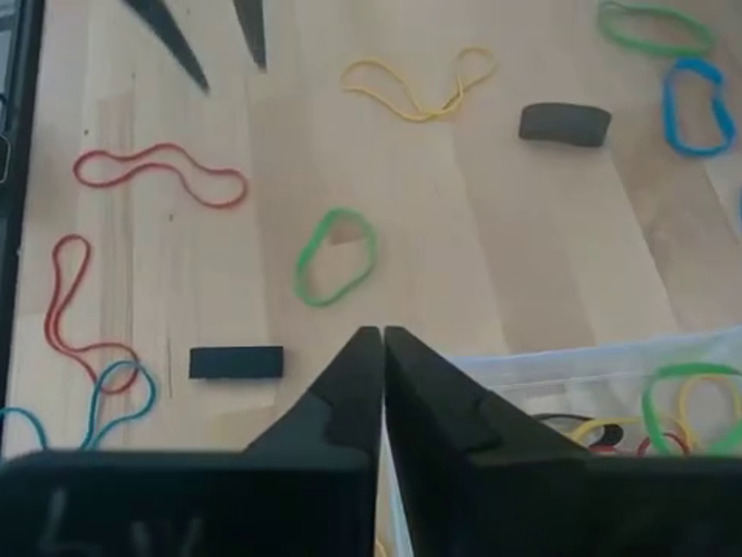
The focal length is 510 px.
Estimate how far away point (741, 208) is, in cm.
29.5
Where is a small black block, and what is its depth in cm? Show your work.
Pixel: (220, 362)
Edge pixels: (190, 362), (283, 362)
Size in pixels = 283 − 190 = 93 px
Actual size ≈ 5.7 cm
Depth = focal length × actual size ÷ size in pixels = 510 × 5.7 ÷ 93 = 31.3 cm
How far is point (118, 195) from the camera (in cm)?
37.7
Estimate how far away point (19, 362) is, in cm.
34.3
